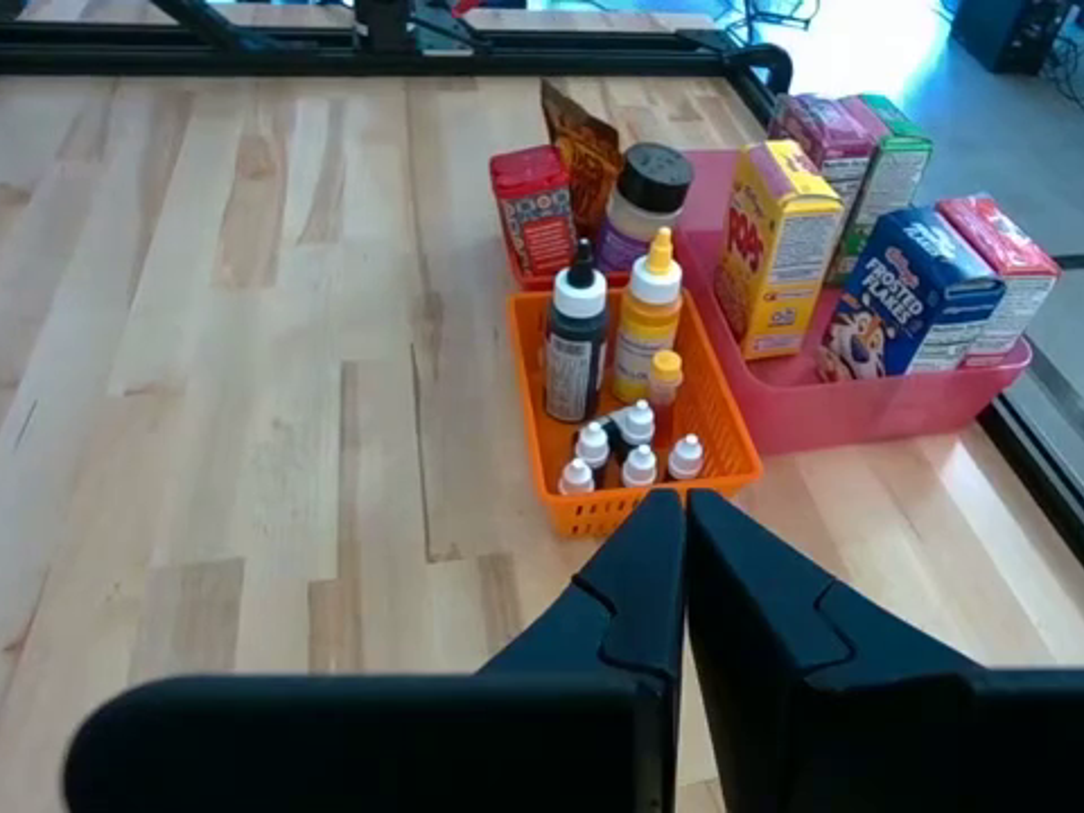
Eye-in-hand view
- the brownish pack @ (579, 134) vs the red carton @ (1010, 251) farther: The brownish pack.
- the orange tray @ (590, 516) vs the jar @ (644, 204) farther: The jar.
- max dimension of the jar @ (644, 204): 78 mm.
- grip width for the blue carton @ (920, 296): 80 mm.
